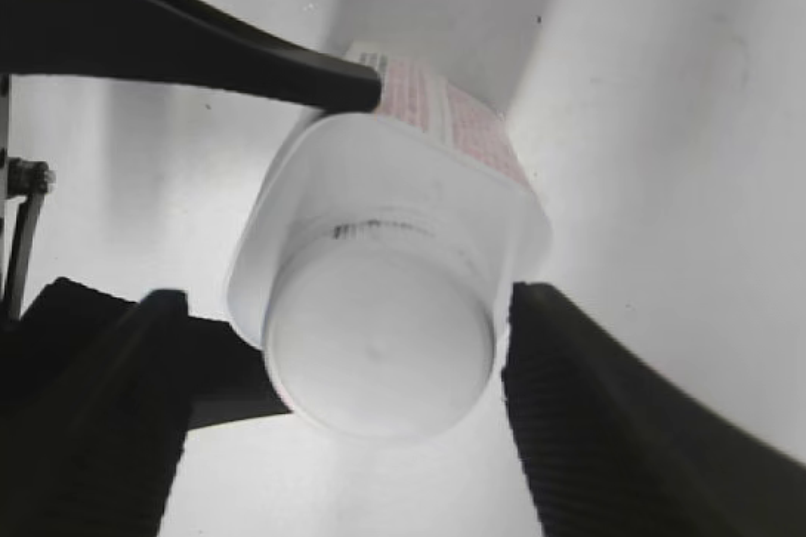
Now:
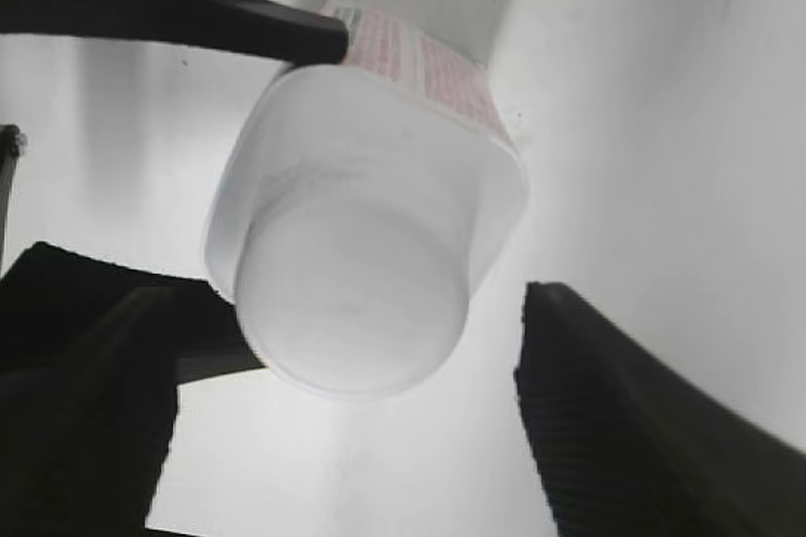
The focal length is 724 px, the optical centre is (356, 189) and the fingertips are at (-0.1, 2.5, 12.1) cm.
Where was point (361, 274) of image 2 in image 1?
[389, 322]
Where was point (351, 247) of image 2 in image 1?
[379, 297]
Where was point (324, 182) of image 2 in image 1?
[354, 229]
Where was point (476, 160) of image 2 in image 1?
[504, 212]
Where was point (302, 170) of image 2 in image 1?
[332, 217]
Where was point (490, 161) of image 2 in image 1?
[517, 214]
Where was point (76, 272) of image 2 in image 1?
[95, 308]
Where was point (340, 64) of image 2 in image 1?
[373, 113]
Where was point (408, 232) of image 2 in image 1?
[437, 285]
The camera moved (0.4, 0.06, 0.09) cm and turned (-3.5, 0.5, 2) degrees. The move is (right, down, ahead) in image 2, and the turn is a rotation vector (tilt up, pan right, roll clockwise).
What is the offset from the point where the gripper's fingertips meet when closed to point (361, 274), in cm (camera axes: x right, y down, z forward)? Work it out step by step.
In image 1: (389, 322)
Lens distortion: small
Corrected for the turn = (389, 322) rotated by (3.5, -0.5, -2) degrees = (386, 276)
Disparity in x = 386 - 361 = 25 px
Pixels from centre = 386 - 356 = 30 px
Depth = (focal length · move right - pixels from centre · move ahead) / disparity = (724 · 0.4 - 30 · 0.09) / 25 = (289.6 - 2.7) / 25 = 286.9 / 25 = 11.5 cm
Right of the camera = (x - centre x) · depth / focal length = (361 - 356) · 11.5 / 724 = 0.1 cm
Down from the camera = (y - centre y) · depth / focal length = (274 - 189) · 11.5 / 724 = 1.4 cm
From the fingertips = (right, down, depth) - fingertips = (0.1, 1.4, 11.5) - (-0.1, 2.5, 12.1) = (0.2, -1.1, -0.6) cm
Between the fingers? maybe
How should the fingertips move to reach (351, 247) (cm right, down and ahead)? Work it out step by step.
In image 1: (379, 297)
Lens distortion: small
Corrected for the turn = (379, 297) rotated by (3.5, -0.5, -2) degrees = (375, 251)
Disparity in x = 375 - 351 = 24 px
Pixels from centre = 375 - 356 = 19 px
Depth = (focal length · move right - pixels from centre · move ahead) / disparity = (724 · 0.4 - 19 · 0.09) / 24 = (289.6 - 1.71) / 24 = 287.89 / 24 = 12.0 cm
Right of the camera = (x - centre x) · depth / focal length = (351 - 356) · 12.0 / 724 = -0.1 cm
Down from the camera = (y - centre y) · depth / focal length = (247 - 189) · 12.0 / 724 = 1.0 cm
From the fingertips = (right, down, depth) - fingertips = (-0.1, 1.0, 12.0) - (-0.1, 2.5, 12.1) = (0.0, -1.5, -0.1) cm
Between the fingers? maybe
